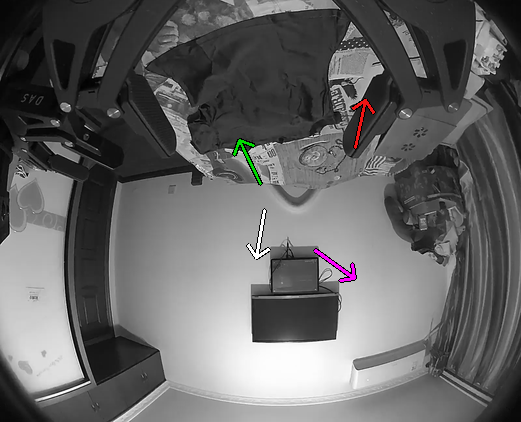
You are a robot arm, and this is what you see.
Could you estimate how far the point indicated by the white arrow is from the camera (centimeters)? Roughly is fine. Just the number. 170
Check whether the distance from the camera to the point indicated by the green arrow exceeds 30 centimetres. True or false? true
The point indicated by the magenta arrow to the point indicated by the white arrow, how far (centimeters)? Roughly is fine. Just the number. 89
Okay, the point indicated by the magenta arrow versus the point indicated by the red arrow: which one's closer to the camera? point indicated by the red arrow
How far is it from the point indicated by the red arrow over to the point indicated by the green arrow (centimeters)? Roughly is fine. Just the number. 57
